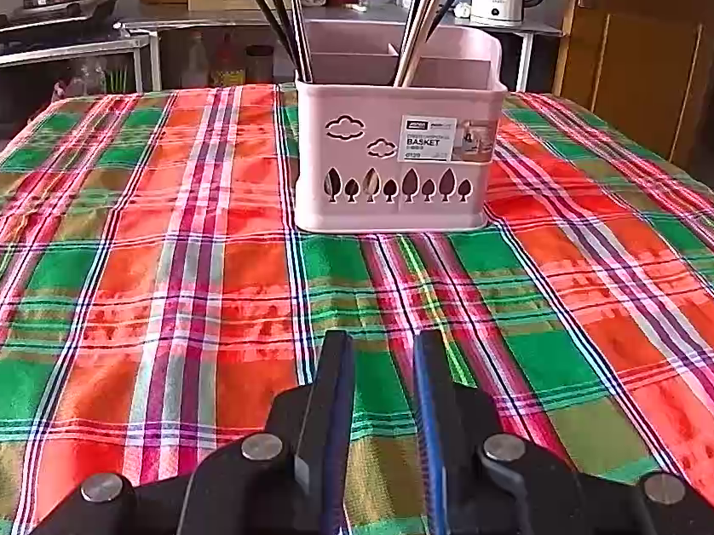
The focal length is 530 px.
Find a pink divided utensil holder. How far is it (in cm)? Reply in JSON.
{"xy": [387, 158], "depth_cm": 36.9}
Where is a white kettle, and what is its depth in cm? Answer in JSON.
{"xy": [501, 0], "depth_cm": 132.0}
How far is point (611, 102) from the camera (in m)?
1.606
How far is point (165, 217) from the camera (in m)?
0.374
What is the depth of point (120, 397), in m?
0.224
